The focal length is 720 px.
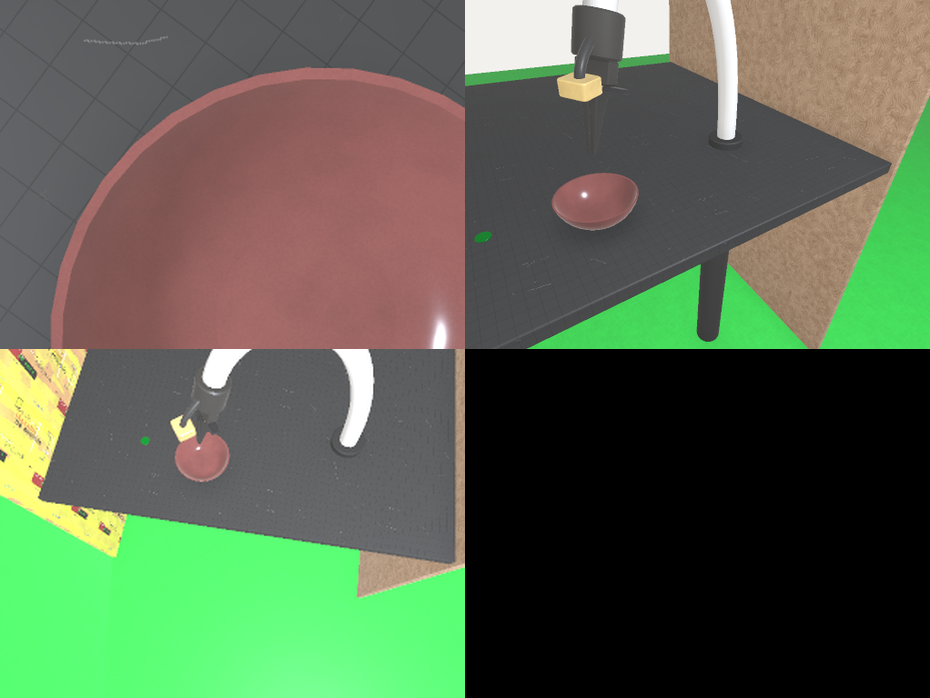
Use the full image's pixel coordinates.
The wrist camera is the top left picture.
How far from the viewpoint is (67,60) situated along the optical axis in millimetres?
238

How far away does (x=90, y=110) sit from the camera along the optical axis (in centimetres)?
23.6

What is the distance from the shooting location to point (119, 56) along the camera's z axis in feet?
0.780

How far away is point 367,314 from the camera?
0.751ft

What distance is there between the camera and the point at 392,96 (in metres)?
0.194

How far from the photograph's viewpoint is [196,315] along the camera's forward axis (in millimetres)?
227

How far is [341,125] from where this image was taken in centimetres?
21.0

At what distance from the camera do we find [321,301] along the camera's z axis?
0.751ft
